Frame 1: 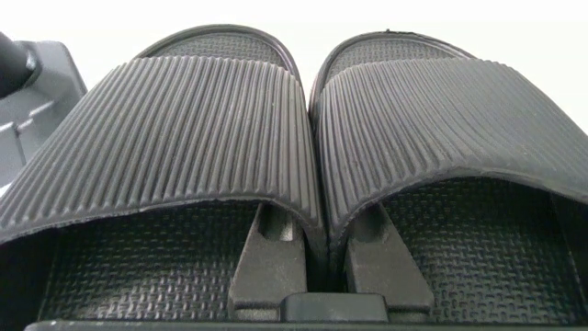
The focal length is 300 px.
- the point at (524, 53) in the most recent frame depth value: 32.9 centimetres
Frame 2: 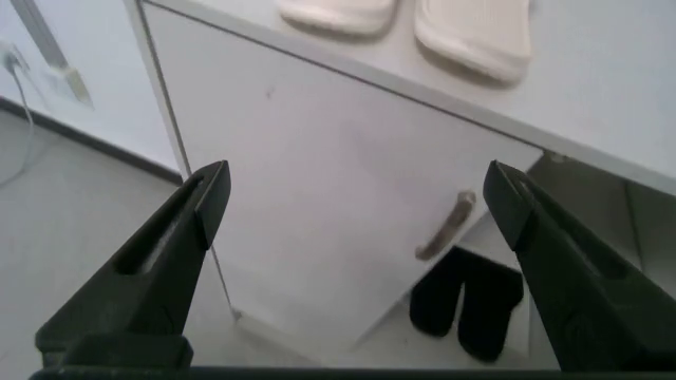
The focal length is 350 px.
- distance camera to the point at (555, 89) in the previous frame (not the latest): 30.3 centimetres
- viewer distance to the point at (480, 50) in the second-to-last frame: 34.0 centimetres
